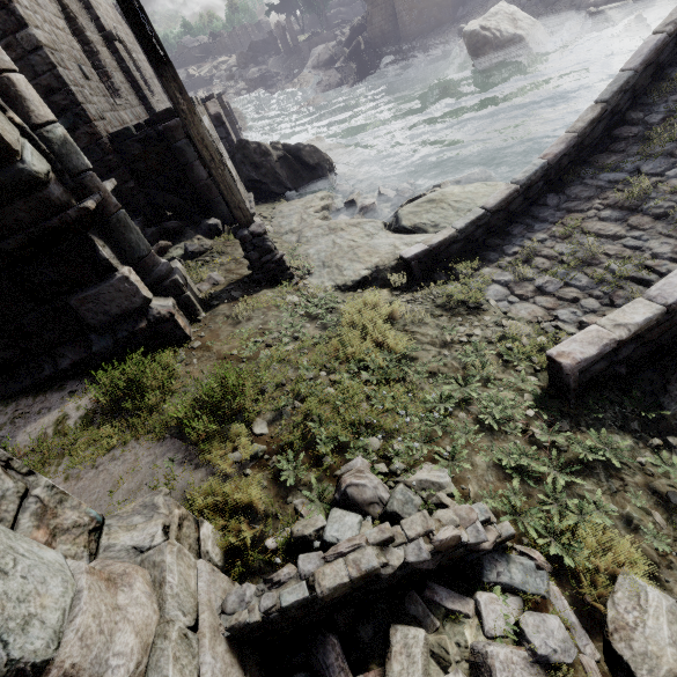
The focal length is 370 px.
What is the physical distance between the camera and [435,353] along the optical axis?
5399mm

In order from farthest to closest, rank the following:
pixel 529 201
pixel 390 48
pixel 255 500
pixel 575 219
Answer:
1. pixel 390 48
2. pixel 529 201
3. pixel 575 219
4. pixel 255 500

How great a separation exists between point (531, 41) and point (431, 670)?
96.8ft

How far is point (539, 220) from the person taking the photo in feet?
23.4

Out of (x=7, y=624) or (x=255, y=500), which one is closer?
(x=7, y=624)

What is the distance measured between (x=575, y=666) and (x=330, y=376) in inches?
137

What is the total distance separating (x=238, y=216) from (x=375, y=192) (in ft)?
22.2

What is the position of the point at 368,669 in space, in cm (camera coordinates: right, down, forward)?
(21, 227, 261)

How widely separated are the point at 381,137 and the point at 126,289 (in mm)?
19977

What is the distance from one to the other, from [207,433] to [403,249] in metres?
5.24

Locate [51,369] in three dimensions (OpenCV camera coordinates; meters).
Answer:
(-4.29, 0.46, 5.59)

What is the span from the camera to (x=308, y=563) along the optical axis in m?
2.56

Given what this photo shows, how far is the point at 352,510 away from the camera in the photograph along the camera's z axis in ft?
11.3

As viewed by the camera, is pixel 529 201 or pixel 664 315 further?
pixel 529 201

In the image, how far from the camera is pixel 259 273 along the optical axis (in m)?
7.38

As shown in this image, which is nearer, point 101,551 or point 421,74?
point 101,551

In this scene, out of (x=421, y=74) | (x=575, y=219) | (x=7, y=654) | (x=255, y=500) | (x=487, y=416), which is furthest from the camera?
(x=421, y=74)

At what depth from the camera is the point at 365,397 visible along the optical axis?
15.1ft

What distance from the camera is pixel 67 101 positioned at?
26.5 feet

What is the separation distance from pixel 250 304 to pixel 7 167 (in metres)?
3.57

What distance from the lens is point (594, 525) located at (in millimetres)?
3209

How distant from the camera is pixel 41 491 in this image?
2.33 m

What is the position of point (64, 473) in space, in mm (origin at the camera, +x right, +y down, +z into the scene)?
(-3144, 1544, 4317)
